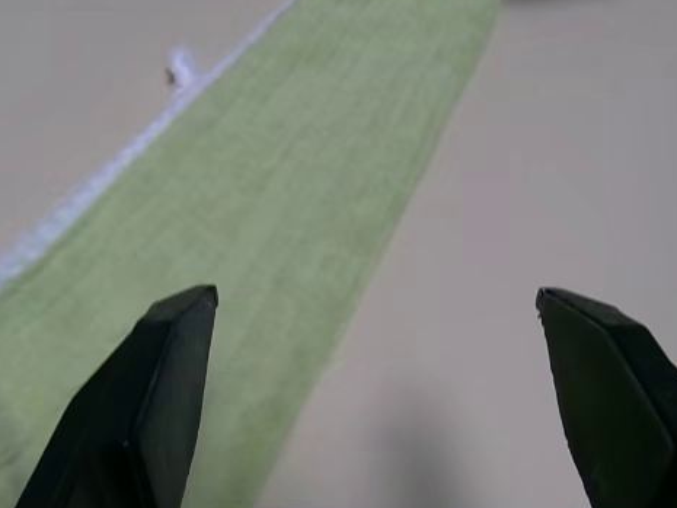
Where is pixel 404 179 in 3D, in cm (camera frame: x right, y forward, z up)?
(2.7, 23.6, 3.0)

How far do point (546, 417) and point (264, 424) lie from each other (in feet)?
0.296

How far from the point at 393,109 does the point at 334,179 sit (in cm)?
5.3

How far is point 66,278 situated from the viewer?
19.0 centimetres

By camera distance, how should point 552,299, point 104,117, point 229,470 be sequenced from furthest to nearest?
point 104,117, point 229,470, point 552,299

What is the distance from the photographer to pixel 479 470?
17.3cm

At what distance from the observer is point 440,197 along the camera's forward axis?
0.237 metres

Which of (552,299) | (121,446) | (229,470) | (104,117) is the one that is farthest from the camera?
(104,117)

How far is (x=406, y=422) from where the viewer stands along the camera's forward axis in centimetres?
17.9

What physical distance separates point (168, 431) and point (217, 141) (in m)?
0.164

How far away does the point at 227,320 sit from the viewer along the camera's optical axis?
0.620ft

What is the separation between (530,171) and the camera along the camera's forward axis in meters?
0.254

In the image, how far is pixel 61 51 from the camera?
0.261m

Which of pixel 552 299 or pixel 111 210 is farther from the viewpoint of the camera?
pixel 111 210

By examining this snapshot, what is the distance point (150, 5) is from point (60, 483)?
11.01 inches

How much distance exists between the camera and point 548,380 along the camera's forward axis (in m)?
0.194

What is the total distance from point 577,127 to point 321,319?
16.7 centimetres

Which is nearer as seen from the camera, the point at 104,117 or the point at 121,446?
the point at 121,446

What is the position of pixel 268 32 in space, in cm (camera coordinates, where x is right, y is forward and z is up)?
(-3.5, 28.1, 10.9)

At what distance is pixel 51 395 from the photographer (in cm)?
16.6

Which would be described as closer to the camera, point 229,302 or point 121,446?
point 121,446

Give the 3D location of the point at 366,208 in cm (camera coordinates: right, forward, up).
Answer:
(1.1, 22.5, 1.7)

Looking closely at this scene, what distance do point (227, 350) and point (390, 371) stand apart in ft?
0.175
